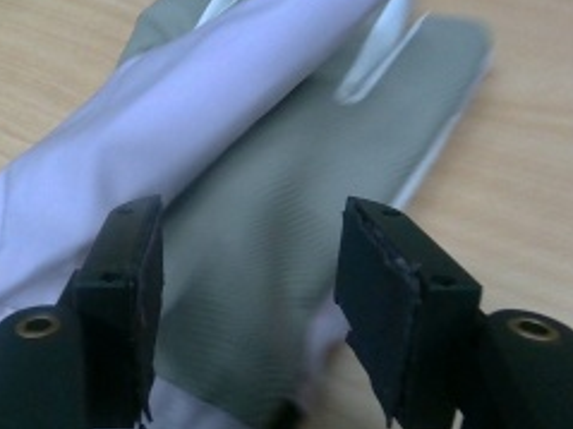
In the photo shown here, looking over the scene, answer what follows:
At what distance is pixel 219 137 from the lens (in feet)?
0.351

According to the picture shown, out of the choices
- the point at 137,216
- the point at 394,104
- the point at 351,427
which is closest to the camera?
the point at 137,216

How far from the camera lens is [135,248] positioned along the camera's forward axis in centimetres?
7.7

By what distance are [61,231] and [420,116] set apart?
10.7 centimetres

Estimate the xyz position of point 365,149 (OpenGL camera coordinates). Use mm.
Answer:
(20, 17, -142)

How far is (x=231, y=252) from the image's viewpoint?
0.337 ft

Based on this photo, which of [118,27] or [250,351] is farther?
[118,27]

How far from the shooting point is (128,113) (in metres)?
0.103

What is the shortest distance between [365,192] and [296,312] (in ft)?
0.133

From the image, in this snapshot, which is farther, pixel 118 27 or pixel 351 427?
pixel 118 27

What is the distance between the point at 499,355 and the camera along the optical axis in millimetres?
67

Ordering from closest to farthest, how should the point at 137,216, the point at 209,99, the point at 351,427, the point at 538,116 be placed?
the point at 137,216 < the point at 209,99 < the point at 351,427 < the point at 538,116

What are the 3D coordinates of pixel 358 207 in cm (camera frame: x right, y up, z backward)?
(1.2, 0.1, -9.6)

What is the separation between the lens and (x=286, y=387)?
0.097 metres

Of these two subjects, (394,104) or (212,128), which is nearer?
(212,128)

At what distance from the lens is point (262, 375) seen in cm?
9.5

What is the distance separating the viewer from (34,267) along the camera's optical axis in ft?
0.312

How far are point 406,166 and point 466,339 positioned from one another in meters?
0.076

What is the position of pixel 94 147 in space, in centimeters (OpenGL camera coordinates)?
(-3.9, 1.4, -10.1)

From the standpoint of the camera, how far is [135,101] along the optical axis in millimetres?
104

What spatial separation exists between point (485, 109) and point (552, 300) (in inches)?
2.78

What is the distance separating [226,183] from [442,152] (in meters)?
0.092

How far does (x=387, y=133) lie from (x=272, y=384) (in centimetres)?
8.3
